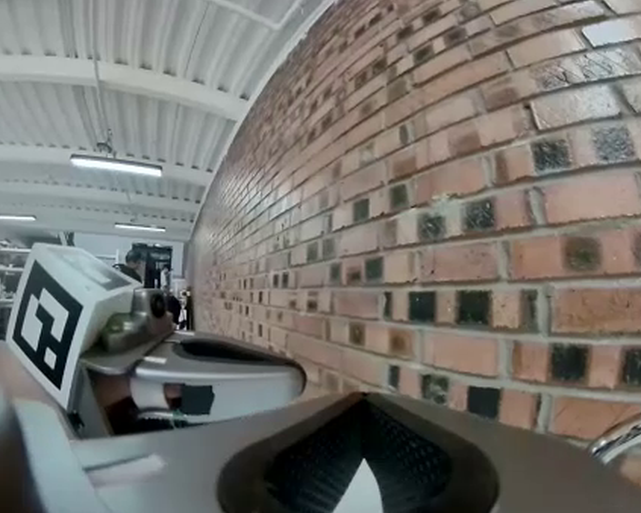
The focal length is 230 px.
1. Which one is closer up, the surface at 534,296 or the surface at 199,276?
surface at 534,296
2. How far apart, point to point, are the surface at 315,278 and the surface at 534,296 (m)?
0.444
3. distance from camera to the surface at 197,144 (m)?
2.839
